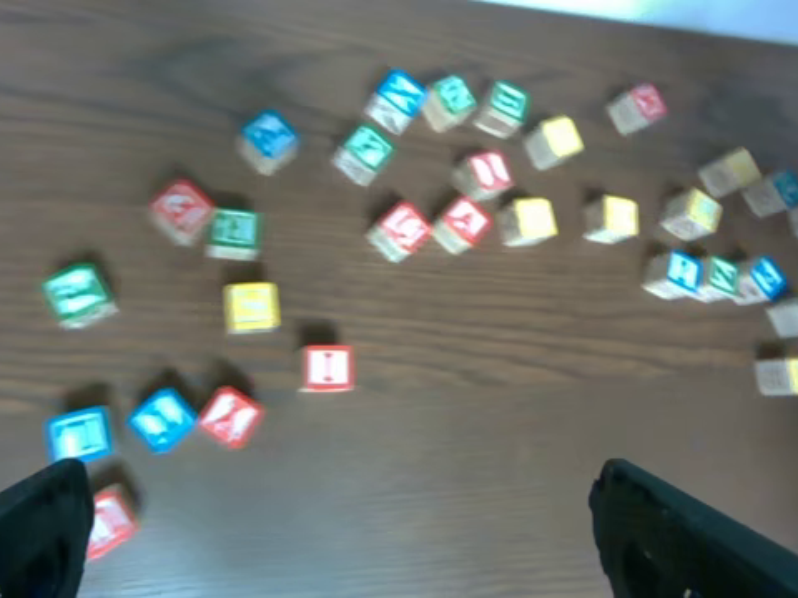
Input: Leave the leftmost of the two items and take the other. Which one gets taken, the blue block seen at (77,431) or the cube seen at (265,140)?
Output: The cube.
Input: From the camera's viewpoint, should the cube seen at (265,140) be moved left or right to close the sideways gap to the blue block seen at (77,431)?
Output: Left.
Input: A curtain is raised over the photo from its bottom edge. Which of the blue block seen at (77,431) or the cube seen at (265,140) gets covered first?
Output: The blue block.
